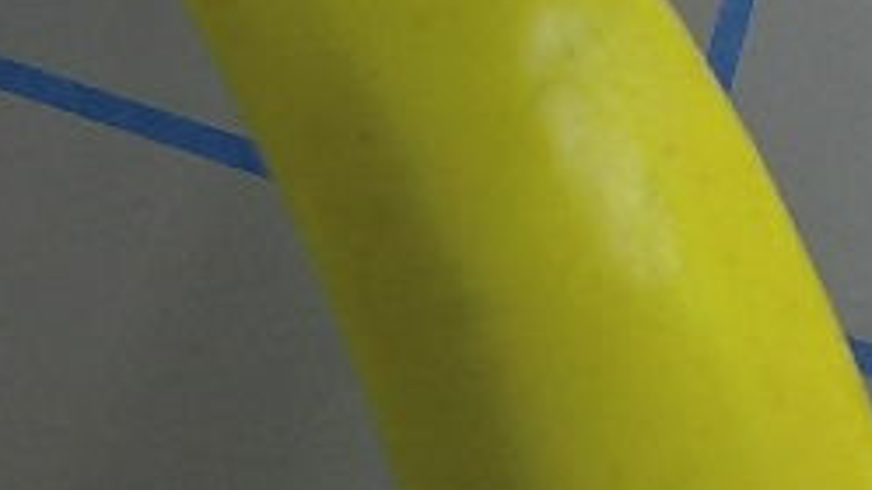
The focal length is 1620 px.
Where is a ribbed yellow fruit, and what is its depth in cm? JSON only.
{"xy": [618, 397], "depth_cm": 13.2}
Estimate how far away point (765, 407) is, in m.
0.133
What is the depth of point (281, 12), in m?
0.155
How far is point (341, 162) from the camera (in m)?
0.149
